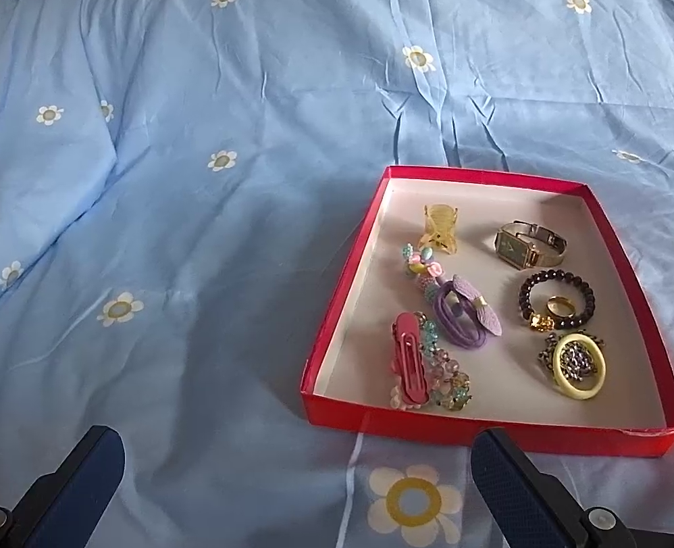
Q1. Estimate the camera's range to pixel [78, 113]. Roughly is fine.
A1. 61cm

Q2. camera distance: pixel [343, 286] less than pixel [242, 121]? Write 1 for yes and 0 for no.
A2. 1

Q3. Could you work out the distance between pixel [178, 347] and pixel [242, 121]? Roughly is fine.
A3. 42cm

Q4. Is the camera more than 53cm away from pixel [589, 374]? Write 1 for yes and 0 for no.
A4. 0

